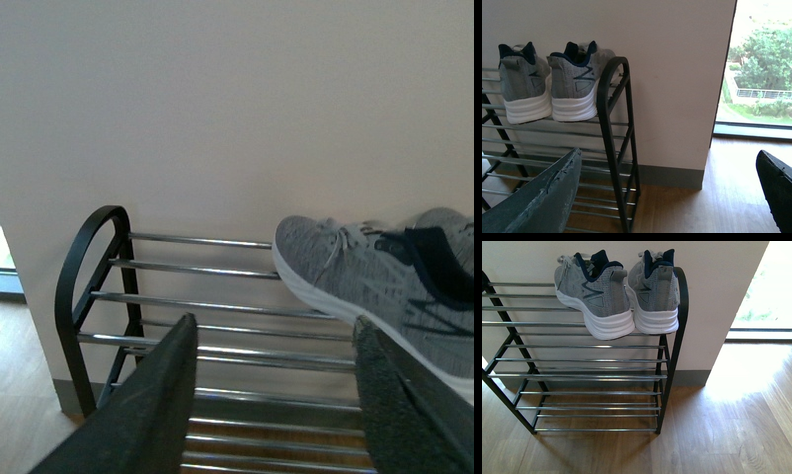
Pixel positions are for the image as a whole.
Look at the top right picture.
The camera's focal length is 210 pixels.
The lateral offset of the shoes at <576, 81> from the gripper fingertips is 13.4 centimeters left.
